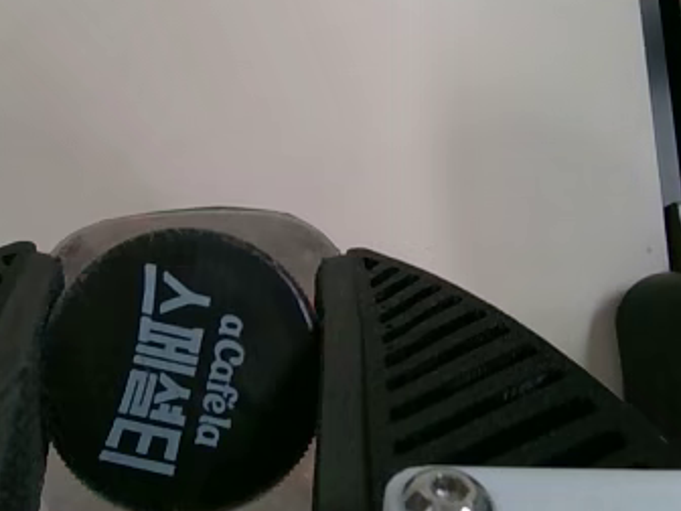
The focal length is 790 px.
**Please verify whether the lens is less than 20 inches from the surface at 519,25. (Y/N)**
Y.

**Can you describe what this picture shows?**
A gripper with black ridged fingers is around a clear container with a round black cap, above a plain pale surface.

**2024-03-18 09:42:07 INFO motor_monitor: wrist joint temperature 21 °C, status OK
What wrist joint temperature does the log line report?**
The log line reports a wrist joint temperature of 21 °C.

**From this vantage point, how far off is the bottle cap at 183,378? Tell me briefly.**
Roughly 4.1 inches.

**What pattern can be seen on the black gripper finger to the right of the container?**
It has a row of parallel slanted ridges.

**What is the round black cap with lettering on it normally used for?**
Closing a bottle

